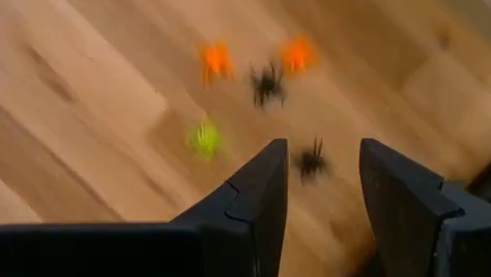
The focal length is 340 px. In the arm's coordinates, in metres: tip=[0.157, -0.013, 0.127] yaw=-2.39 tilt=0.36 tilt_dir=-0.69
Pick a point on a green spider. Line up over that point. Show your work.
Green spider: pixel (205, 135)
Spot straight below the gripper: (318, 118)
Offset right in the picture ≈ -0.086 m
Offset up in the picture ≈ -0.013 m
Picture right, in the arm's axes = (cos(yaw), sin(yaw)) = (cos(-2.39), sin(-2.39)) = (-0.731, -0.683)
Picture up, in the arm's axes = (-sin(yaw), cos(yaw)) = (0.683, -0.731)
Move = offset right × picture right + offset up × picture up = -0.086 × (-0.731, -0.683) + (-0.013) × (0.683, -0.731) = (0.054, 0.068) m
New position = tip + move = (0.157, -0.013) + (0.054, 0.068) = (0.211, 0.055) m
Distance to move = √(0.054² + 0.068²) = 0.087 m
Lined up already (within 0.02 m)? 0.087 ≥ 0.02, so no
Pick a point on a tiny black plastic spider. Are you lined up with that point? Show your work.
Tiny black plastic spider: pixel (312, 165)
Spot straight below the gripper: (318, 118)
Offset right in the picture ≈ -0.005 m
Offset up in the picture ≈ -0.035 m
Picture right, in the arm's axes = (cos(yaw), sin(yaw)) = (cos(-2.39), sin(-2.39)) = (-0.731, -0.683)
Picture up, in the arm's axes = (-sin(yaw), cos(yaw)) = (0.683, -0.731)
Move = offset right × picture right + offset up × picture up = -0.005 × (-0.731, -0.683) + (-0.035) × (0.683, -0.731) = (-0.020, 0.029) m
New position = tip + move = (0.157, -0.013) + (-0.020, 0.029) = (0.137, 0.016) m
Distance to move = √((-0.020)² + 0.029²) = 0.035 m
Lined up (within 0.02 m)? 0.035 ≥ 0.02, so no
